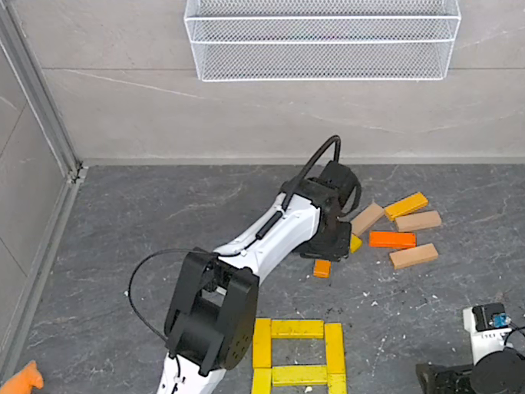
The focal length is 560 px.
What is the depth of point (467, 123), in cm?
119.0
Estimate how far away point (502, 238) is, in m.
1.106
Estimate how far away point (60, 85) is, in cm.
111.3
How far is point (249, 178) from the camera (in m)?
1.206
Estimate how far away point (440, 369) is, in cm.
67.3
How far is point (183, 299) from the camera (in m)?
0.658
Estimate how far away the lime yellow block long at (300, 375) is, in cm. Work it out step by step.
Endpoints: (271, 375), (328, 375)
Physical span ≈ 9.4 cm
Span in the image = 328 − 271 = 57 px
Distance from the camera = focal length × physical span / span in the image = 560 × 9.4 / 57 = 92.4 cm
